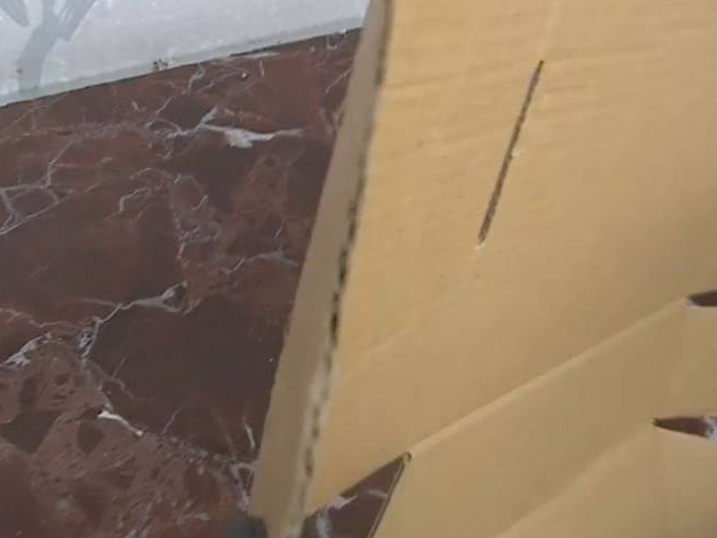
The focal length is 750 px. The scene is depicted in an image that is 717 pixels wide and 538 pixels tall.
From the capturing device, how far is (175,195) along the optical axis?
1.763 feet

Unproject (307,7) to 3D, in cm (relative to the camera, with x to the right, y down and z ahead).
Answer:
(-5.2, -24.5, 71.7)

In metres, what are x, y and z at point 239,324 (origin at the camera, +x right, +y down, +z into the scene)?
(-0.078, 0.030, 0.483)

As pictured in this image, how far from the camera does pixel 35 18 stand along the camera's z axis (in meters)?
0.567

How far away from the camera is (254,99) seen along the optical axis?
2.035 feet

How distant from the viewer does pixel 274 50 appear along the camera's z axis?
2.202 ft

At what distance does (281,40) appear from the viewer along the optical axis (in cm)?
71.5

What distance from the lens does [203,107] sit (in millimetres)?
603

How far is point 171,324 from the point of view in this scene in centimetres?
47.3

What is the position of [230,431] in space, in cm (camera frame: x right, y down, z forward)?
(-7.5, 8.3, 43.7)

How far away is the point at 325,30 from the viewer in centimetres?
72.8

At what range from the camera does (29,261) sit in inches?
18.81
